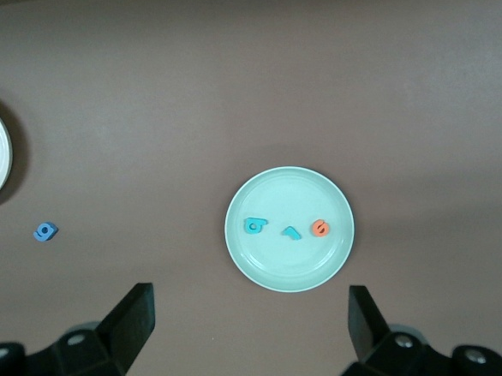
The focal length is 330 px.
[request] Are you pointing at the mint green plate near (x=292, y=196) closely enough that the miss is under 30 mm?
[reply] no
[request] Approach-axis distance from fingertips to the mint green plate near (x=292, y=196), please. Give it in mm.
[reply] 364 mm
